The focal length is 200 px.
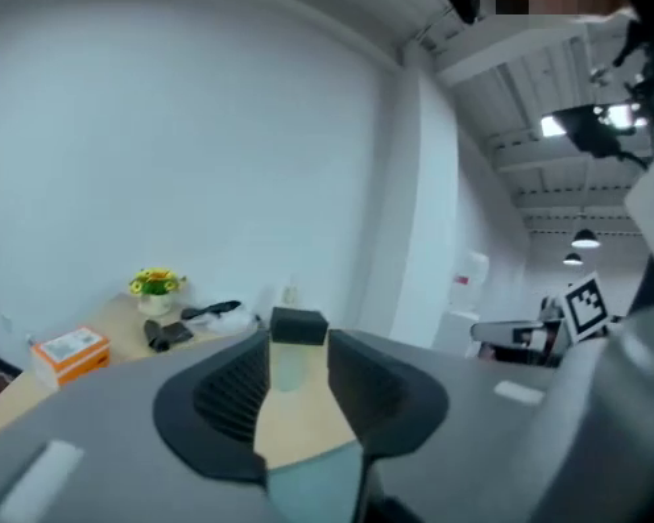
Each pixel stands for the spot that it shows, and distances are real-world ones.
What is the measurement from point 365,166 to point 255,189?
0.736 metres

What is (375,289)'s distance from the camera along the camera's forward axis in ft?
4.189

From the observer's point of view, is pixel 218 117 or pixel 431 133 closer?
pixel 218 117

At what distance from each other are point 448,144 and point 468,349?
1543mm

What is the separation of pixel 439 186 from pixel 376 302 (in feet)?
2.933

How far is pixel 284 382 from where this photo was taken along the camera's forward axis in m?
0.492

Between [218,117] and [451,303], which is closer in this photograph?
[218,117]

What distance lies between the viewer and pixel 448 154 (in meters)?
1.293

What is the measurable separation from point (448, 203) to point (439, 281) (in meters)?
0.561

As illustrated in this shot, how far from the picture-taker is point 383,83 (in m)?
1.178

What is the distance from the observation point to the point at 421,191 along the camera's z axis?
1139 mm

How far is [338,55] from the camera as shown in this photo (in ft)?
3.071

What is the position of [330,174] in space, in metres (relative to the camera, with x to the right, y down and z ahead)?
(0.027, -0.490, 1.058)

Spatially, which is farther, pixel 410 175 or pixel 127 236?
pixel 410 175

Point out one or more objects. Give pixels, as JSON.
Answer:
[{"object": "tray", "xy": [319, 498]}]

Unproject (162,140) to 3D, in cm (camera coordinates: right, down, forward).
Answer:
(-69.2, -51.0, 57.8)

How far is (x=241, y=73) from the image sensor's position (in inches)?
26.70

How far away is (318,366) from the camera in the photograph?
2.044 feet
